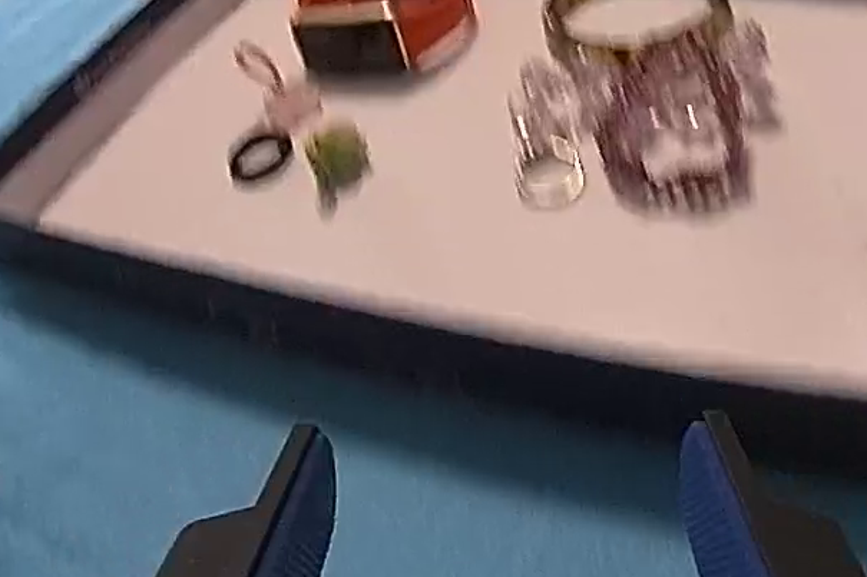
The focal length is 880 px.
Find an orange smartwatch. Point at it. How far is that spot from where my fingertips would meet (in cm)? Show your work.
Where the fingertips would meet: at (510, 469), depth ~ 12.9 cm
Orange smartwatch: at (391, 13), depth ~ 28.1 cm
Ahead = object depth - fingertip depth = 28.1 - 12.9 = 15.2 cm
Right of the fingertips ~ -3.7 cm
Down from the fingertips ~ -10.6 cm
Straight-line distance = sqrt(ahead**2 + right**2 + down**2) = sqrt(15.2**2 + (-3.7)**2 + (-10.6)**2) = 18.9 cm
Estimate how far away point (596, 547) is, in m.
0.16
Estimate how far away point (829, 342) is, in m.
0.18
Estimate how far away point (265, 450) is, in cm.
19.7
